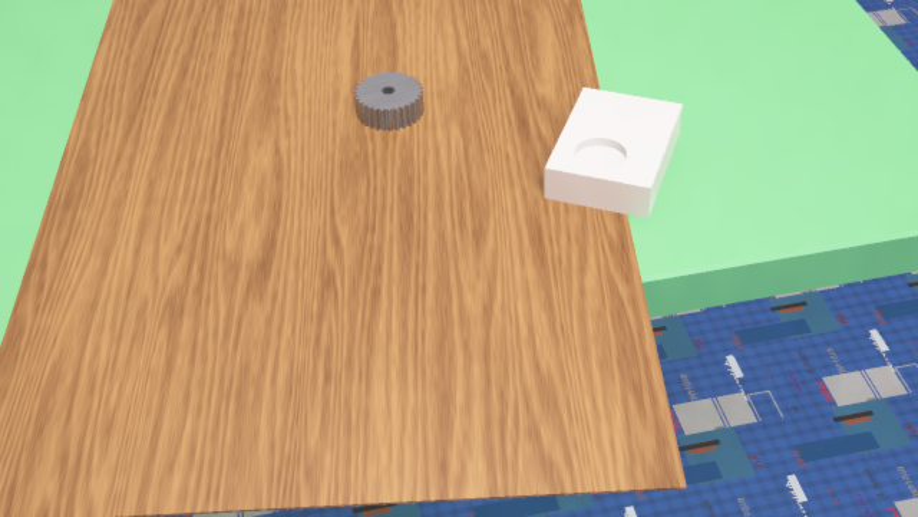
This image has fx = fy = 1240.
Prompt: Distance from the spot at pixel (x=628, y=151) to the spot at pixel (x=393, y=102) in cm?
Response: around 13 cm

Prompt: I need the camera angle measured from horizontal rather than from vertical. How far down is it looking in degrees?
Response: around 42°

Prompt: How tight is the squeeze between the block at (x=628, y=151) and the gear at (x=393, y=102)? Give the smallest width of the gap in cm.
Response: around 9 cm

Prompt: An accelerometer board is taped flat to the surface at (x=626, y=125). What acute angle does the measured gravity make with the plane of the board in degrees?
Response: around 90°

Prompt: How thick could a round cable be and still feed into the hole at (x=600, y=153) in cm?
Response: around 3 cm

